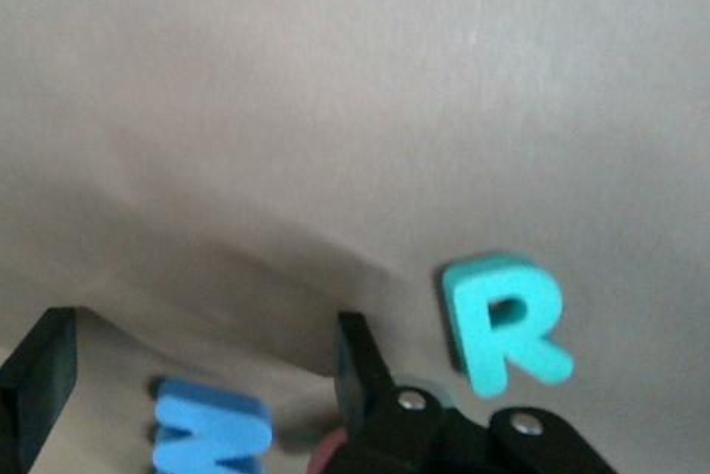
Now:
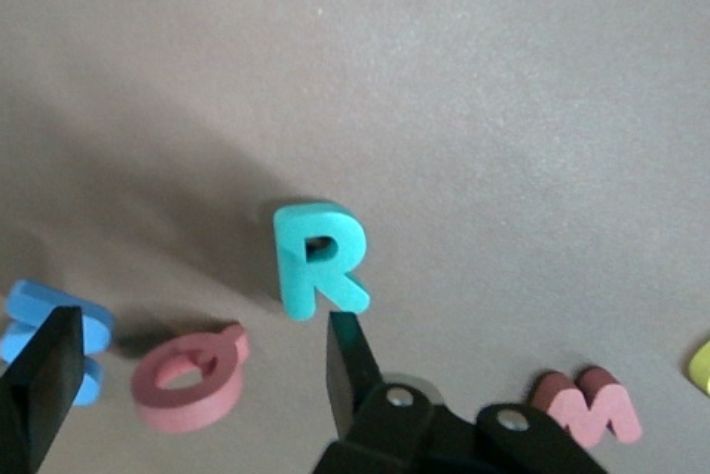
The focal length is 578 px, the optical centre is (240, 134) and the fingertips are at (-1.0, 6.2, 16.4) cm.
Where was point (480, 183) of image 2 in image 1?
[705, 215]
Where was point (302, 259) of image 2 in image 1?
[485, 325]
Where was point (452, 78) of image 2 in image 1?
[647, 91]
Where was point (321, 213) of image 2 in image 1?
[504, 271]
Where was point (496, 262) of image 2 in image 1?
out of view
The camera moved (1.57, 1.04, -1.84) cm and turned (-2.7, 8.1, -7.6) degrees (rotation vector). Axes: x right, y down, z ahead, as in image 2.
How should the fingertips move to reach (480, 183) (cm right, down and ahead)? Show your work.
Same point in image 1: (705, 215)
Lens distortion: small
Corrected for the turn = (705, 215) rotated by (2.7, -8.1, 7.6) degrees = (570, 231)
Disparity in x = 570 - 480 = 90 px
Pixels from centre = 570 - 240 = 330 px
Depth = (focal length * move right - pixels from centre * move ahead) / disparity = (578 * 1.57 - 330 * (-1.84)) / 90 = (907.46 - (-607.2)) / 90 = 1514.66 / 90 = 16.8 cm
Right of the camera = (x - centre x) * depth / focal length = (480 - 240) * 16.8 / 578 = 7.0 cm
Down from the camera = (y - centre y) * depth / focal length = (183 - 134) * 16.8 / 578 = 1.4 cm
Offset = (right, down, depth) - fingertips = (7.0, 1.4, 16.8) - (-1.0, 6.2, 16.4) = (8.0, -4.8, 0.4) cm
If I closed now, would that point be between the fingertips? no
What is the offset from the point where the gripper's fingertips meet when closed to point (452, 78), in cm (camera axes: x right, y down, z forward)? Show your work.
Same point in image 1: (647, 91)
Lens distortion: small
Corrected for the turn = (647, 91) rotated by (2.7, -8.1, 7.6) degrees = (540, 113)
Disparity in x = 540 - 452 = 88 px
Pixels from centre = 540 - 240 = 300 px
Depth = (focal length * move right - pixels from centre * move ahead) / disparity = (578 * 1.57 - 300 * (-1.84)) / 88 = (907.46 - (-552)) / 88 = 1459.46 / 88 = 16.6 cm
Right of the camera = (x - centre x) * depth / focal length = (452 - 240) * 16.6 / 578 = 6.1 cm
Down from the camera = (y - centre y) * depth / focal length = (78 - 134) * 16.6 / 578 = -1.6 cm
Offset = (right, down, depth) - fingertips = (6.1, -1.6, 16.6) - (-1.0, 6.2, 16.4) = (7.1, -7.8, 0.2) cm
If I closed now, would that point be between the fingertips? no
